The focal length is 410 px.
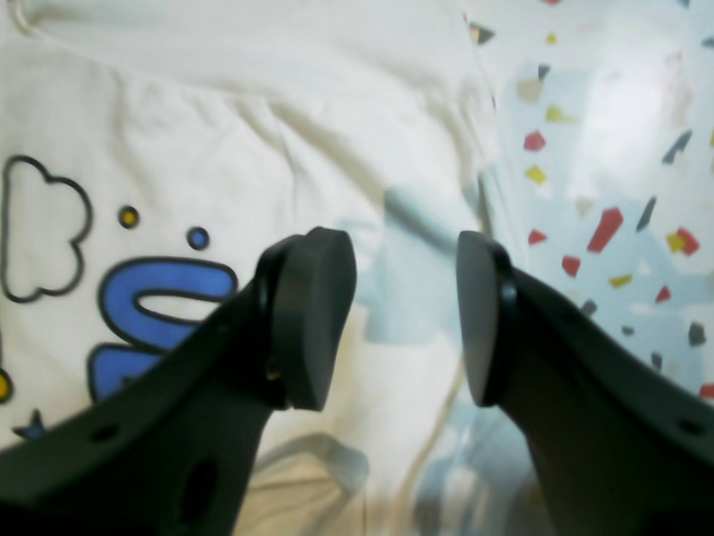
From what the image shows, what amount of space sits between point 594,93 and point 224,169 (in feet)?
0.557

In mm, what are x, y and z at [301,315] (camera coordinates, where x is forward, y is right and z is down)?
(82, -11, 9)

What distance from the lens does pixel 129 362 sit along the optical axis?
212 mm

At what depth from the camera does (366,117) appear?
18.4cm

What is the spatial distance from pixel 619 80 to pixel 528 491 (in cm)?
19.2

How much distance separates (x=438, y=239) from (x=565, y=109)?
0.258 feet

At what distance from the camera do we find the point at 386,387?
0.193 metres

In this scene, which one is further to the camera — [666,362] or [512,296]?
[666,362]

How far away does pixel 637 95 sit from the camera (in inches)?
6.50

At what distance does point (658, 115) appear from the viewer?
0.164 meters

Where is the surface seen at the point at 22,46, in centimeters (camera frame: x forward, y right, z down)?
(20.8, -16.1, -10.7)

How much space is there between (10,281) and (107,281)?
5.1 centimetres

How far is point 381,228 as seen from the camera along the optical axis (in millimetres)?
188

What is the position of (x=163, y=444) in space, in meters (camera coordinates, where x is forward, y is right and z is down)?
(0.061, -0.027, 0.025)

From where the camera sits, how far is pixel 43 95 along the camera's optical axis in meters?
0.209

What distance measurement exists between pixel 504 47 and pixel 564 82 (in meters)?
0.030

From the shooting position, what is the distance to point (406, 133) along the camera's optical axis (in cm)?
18.2

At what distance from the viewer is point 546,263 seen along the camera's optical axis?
178mm

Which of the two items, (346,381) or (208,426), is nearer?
(208,426)

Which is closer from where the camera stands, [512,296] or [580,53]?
[512,296]

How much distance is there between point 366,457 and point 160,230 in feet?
0.486
